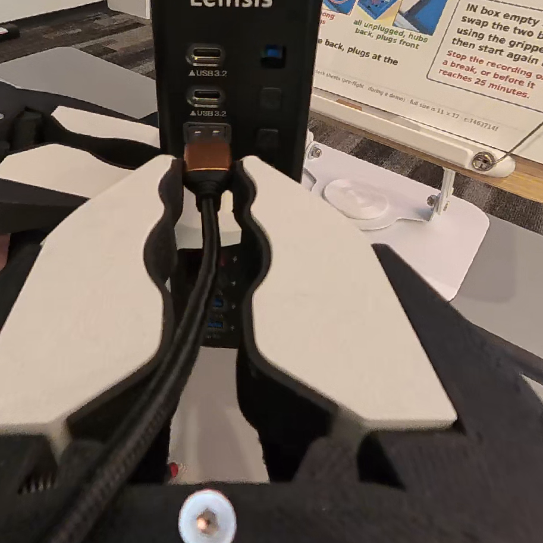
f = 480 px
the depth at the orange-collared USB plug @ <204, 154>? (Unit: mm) About 139mm from the camera.
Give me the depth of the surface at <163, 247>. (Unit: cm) The surface at <163, 247> sits about 9.9cm away.
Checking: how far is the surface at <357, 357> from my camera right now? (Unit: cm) Roughly 7.8cm.
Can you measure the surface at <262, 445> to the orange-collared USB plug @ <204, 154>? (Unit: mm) It comes to 208mm.
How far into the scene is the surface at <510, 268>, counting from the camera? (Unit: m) Maybe 0.449m.
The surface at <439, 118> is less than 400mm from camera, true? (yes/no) yes
